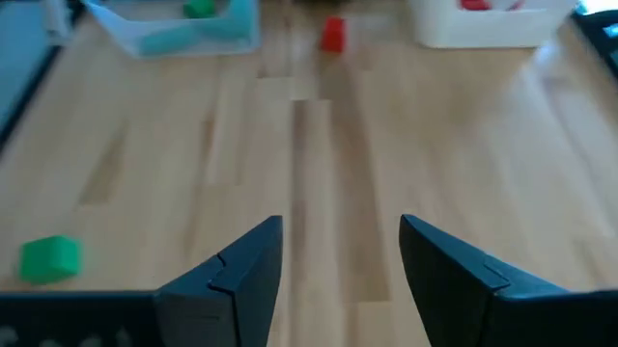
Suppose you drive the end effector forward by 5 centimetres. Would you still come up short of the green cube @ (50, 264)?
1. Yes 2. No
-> 1.
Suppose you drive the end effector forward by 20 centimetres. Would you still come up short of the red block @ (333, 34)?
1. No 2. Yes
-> 2.
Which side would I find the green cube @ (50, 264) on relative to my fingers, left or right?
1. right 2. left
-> 2.
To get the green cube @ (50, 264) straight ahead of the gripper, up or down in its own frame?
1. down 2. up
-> 1.
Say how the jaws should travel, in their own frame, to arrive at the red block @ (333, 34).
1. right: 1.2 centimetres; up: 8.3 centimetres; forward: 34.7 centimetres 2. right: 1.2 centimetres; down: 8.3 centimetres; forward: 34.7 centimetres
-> 1.
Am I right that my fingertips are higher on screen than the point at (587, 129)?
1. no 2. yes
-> 1.
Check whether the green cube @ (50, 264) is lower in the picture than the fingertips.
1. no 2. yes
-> 2.
